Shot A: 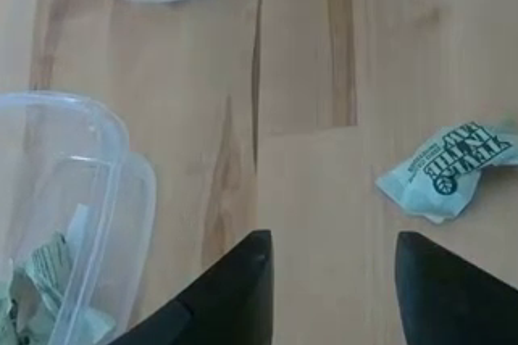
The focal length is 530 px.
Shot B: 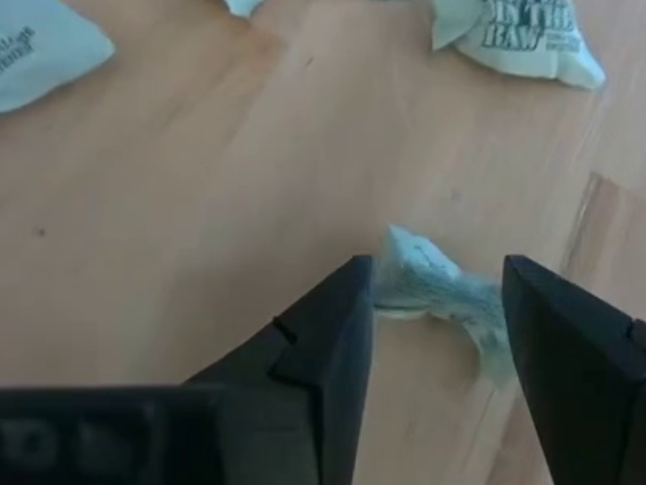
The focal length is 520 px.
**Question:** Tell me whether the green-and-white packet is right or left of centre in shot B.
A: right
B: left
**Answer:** A: right

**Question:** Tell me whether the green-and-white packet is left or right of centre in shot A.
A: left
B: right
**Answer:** B: right

